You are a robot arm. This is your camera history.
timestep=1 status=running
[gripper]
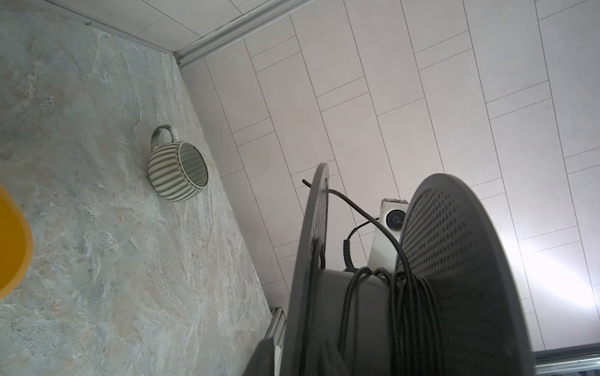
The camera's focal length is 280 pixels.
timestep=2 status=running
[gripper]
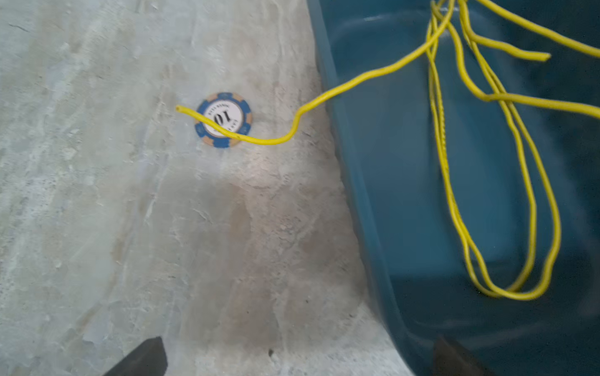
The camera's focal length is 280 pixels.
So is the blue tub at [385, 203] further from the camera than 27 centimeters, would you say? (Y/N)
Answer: N.
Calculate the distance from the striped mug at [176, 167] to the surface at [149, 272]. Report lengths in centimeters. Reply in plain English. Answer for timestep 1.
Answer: About 16.2 centimeters, straight-line.
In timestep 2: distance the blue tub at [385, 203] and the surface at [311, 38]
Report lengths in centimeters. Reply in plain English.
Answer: About 13.3 centimeters apart.
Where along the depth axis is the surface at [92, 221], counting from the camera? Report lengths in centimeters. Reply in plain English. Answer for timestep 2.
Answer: 17.4 centimeters, roughly.
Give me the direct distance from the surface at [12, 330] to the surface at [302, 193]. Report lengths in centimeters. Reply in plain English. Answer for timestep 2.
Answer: About 18.3 centimeters apart.
